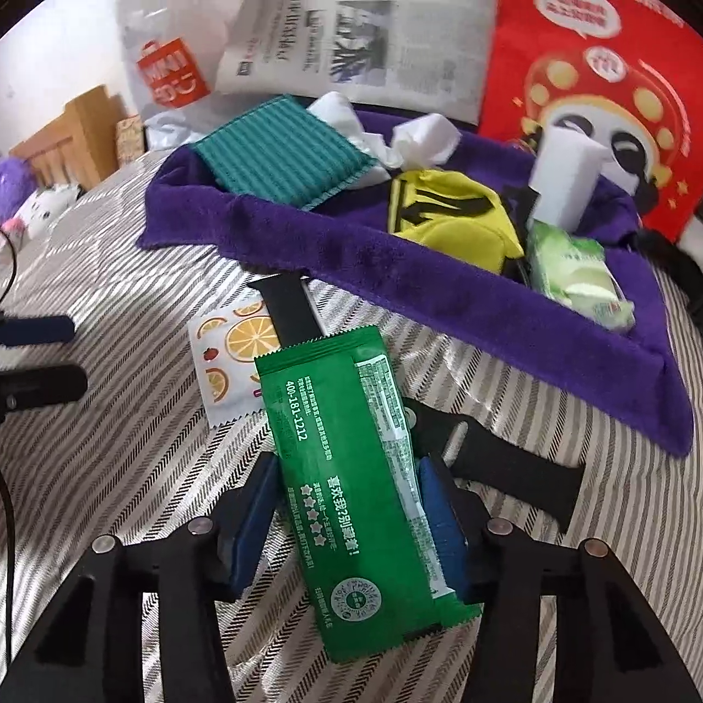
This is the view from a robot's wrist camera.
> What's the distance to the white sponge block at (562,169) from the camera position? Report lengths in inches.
That's 5.9 in.
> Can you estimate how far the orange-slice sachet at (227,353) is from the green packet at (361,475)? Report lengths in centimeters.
8.3 cm
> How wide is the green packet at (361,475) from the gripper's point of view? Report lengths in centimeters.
Somewhere near 4.7 cm.
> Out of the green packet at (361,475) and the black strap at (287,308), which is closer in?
Pretty sure it's the green packet.
